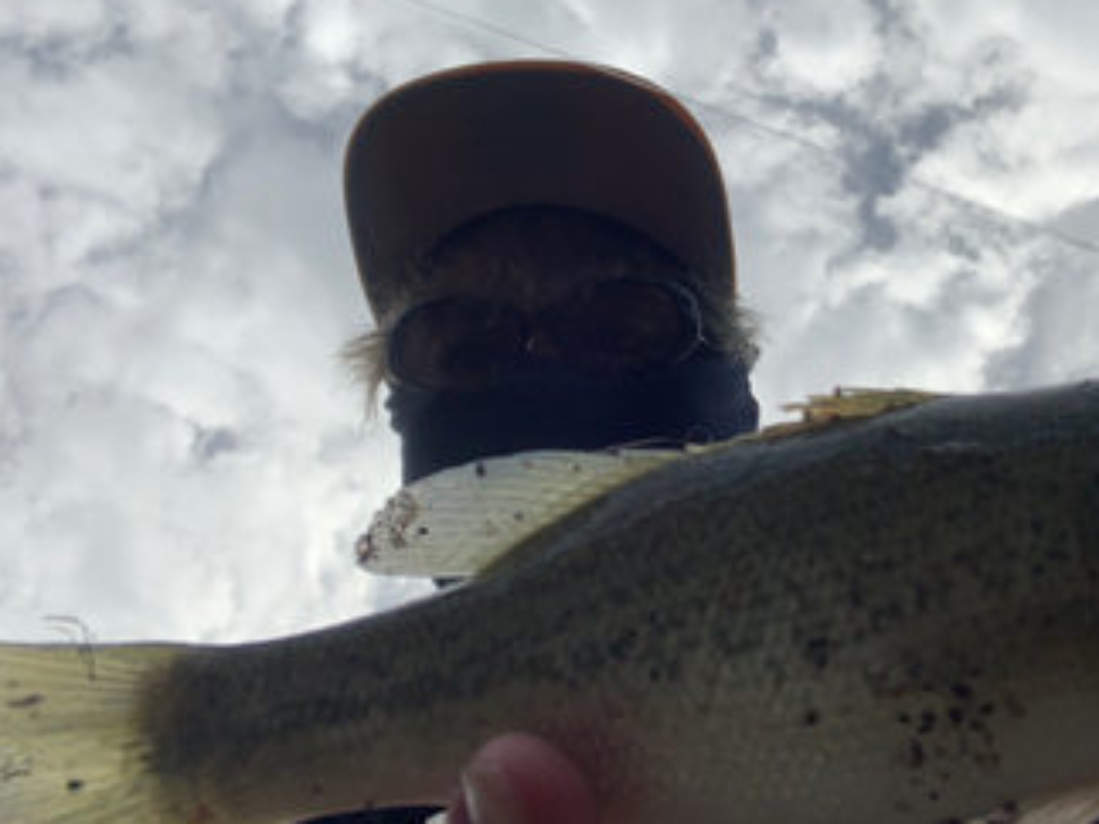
How long is the sunglasses at (549, 331)?
[a] 3.0 inches [b] 5.7 inches
b
What's the distance to the dark face mask at (573, 413) from the camera position?
[a] 30.8 inches [b] 19.0 inches [c] 11.7 inches
b
